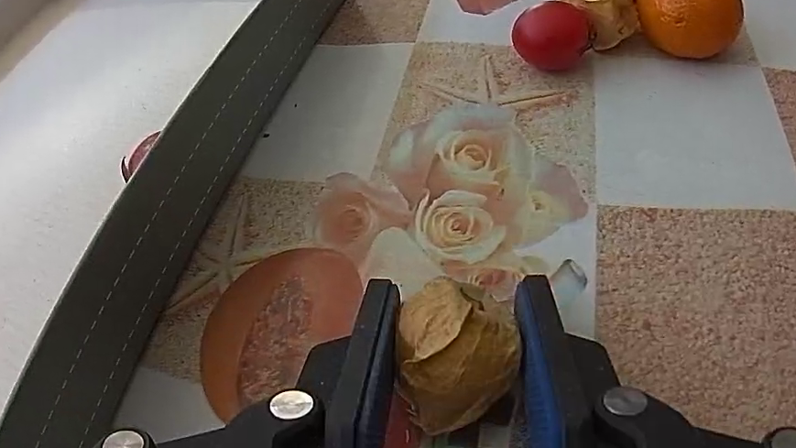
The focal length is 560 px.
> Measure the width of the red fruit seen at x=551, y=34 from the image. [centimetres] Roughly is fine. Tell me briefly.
Measured across, the red fruit seen at x=551, y=34 comes to 2cm.
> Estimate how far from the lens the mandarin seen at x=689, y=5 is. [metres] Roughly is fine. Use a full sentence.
The distance from the camera to the mandarin seen at x=689, y=5 is 0.17m.
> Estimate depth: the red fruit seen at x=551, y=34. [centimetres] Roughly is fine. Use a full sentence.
From the lens, the red fruit seen at x=551, y=34 is about 17cm away.
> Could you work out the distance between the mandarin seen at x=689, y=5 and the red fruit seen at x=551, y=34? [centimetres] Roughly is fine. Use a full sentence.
The direct distance between the mandarin seen at x=689, y=5 and the red fruit seen at x=551, y=34 works out to 5cm.
